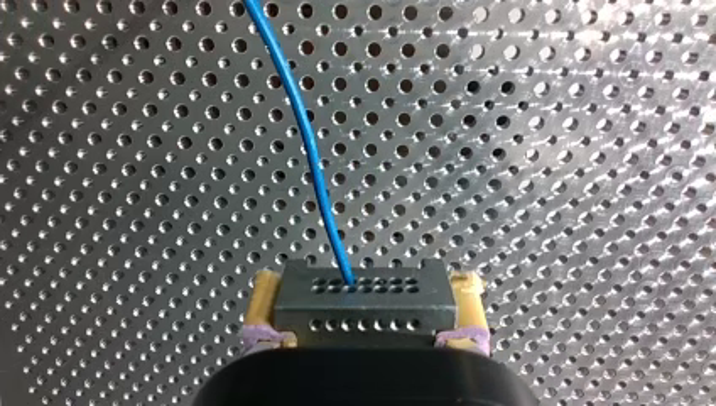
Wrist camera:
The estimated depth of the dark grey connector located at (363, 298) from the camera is 10.5 cm.
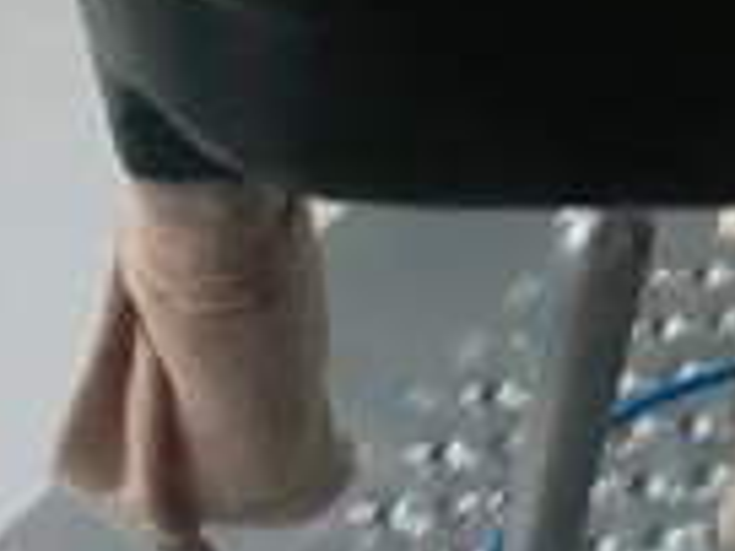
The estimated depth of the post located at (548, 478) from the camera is 22.9 cm.
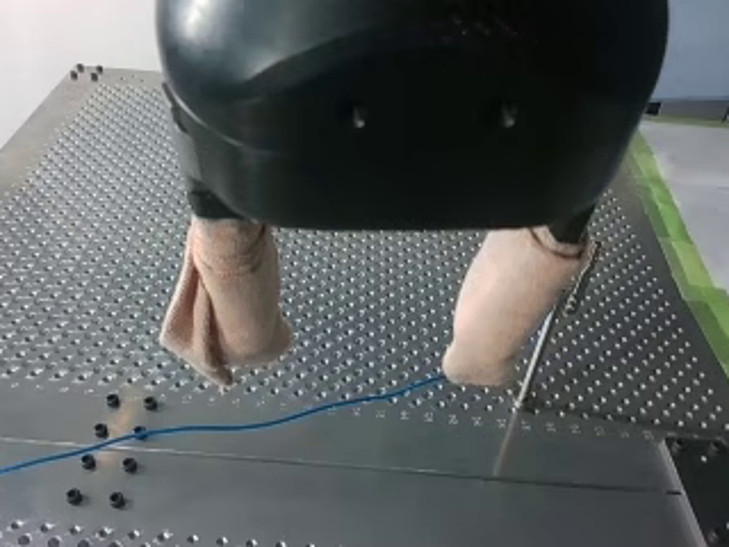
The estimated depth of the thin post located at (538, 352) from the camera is 55.8 cm.
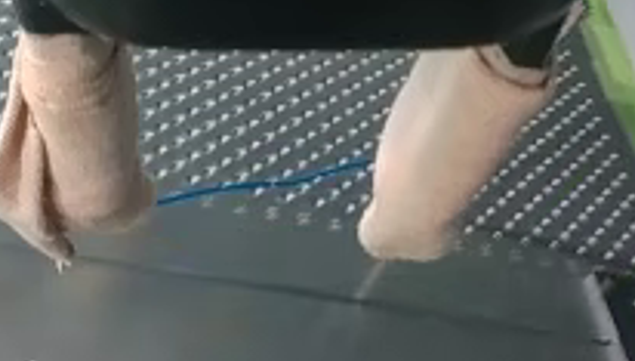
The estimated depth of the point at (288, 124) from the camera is 62.2 cm.
